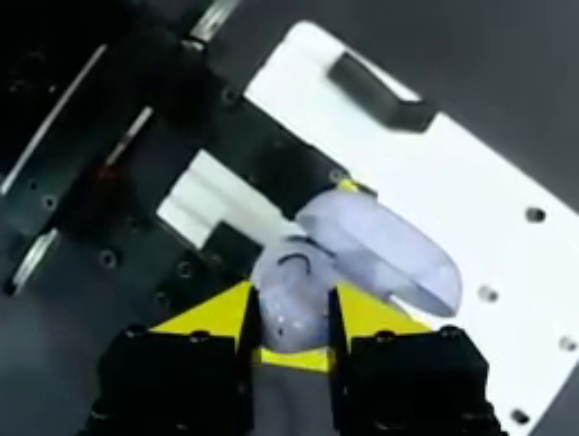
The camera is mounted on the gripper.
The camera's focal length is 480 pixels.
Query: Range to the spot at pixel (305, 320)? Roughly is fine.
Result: Close to 11 centimetres.
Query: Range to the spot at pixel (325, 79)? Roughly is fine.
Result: Close to 28 centimetres.
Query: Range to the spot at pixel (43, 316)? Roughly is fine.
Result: Close to 29 centimetres.
